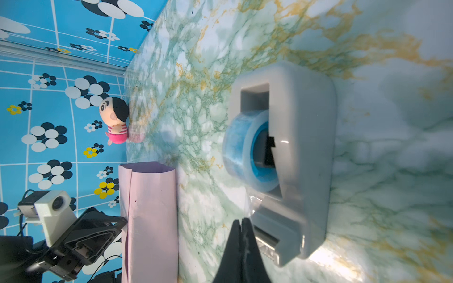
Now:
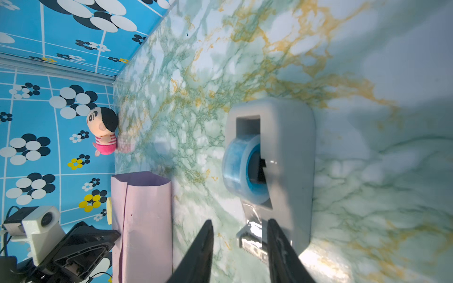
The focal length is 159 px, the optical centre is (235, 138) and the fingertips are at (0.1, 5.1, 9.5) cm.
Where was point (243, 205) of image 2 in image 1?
[248, 194]
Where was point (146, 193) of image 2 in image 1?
[149, 179]
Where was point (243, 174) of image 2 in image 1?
[247, 157]
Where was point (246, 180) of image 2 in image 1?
[250, 164]
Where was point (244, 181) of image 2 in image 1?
[247, 165]
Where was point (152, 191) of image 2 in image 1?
[155, 178]
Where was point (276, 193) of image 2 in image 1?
[287, 179]
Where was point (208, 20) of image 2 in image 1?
out of view
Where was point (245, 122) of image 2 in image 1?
[251, 96]
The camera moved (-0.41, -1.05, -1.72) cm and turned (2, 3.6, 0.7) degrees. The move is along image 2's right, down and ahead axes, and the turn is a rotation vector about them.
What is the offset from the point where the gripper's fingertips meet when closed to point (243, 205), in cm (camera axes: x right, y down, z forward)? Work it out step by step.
In image 1: (248, 194)
Lens distortion: small
Without the rotation = (248, 194) rotated by (-2, -3.6, -0.7) degrees = (239, 200)
Disparity in y = 200 - 205 = -5 px, too small to triangulate
Depth by eye ≈ 13.6 cm
Right of the camera ≈ 0.7 cm
Down from the camera ≈ 5.4 cm
From the fingertips = (right, down, depth) - fingertips = (0.7, 5.4, 13.6) - (0.1, 5.1, 9.5) = (0.6, 0.3, 4.1) cm
Would the fingertips close on that exact spot? no
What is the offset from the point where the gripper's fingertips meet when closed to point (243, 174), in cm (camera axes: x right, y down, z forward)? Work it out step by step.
In image 1: (247, 157)
Lens distortion: small, but non-square pixels can throw off triangulation
Depth by eye ≈ 10.1 cm
Right of the camera ≈ 0.6 cm
Down from the camera ≈ 2.1 cm
From the fingertips = (right, down, depth) - fingertips = (0.6, 2.1, 10.1) - (0.1, 5.1, 9.5) = (0.5, -3.0, 0.6) cm
Would the fingertips close on that exact spot? no
